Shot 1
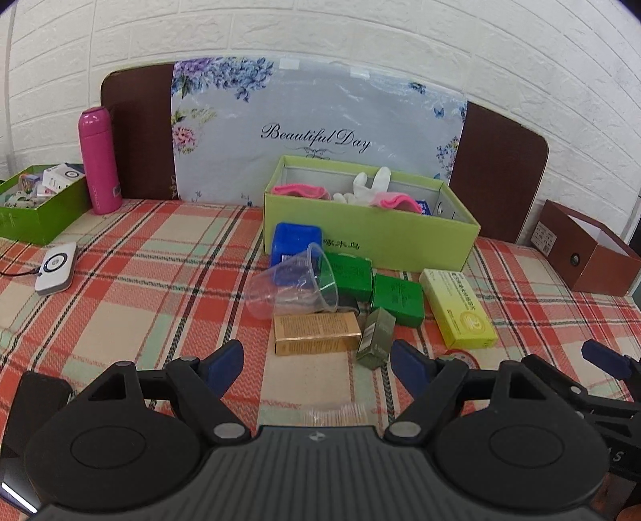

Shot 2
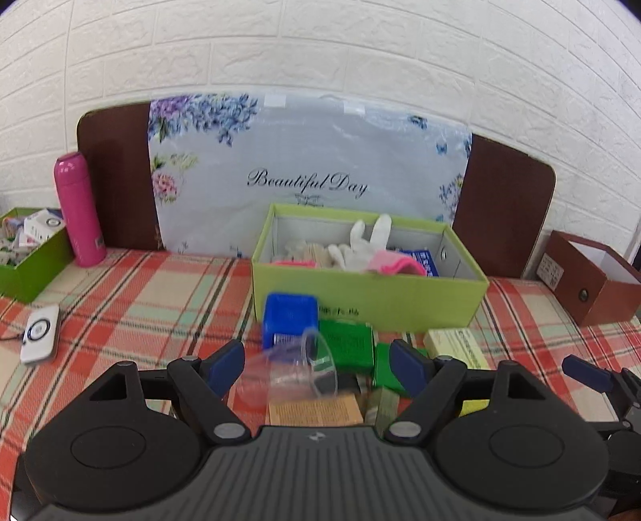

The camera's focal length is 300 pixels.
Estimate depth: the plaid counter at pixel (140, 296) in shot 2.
36.4 centimetres
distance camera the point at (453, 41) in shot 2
31.1 centimetres
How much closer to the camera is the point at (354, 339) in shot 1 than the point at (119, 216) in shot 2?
15.9 centimetres
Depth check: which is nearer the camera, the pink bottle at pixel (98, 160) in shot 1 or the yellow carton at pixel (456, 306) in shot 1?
the yellow carton
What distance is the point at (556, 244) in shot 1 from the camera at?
46.1 centimetres
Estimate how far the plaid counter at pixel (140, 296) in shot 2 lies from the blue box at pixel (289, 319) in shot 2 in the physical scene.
23.2 centimetres
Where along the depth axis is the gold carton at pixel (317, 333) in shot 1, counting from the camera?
27.1 centimetres
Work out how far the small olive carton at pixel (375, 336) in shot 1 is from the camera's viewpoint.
27.0 centimetres
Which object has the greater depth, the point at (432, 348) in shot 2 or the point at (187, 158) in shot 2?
the point at (187, 158) in shot 2
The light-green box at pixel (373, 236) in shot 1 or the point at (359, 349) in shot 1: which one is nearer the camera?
the point at (359, 349) in shot 1
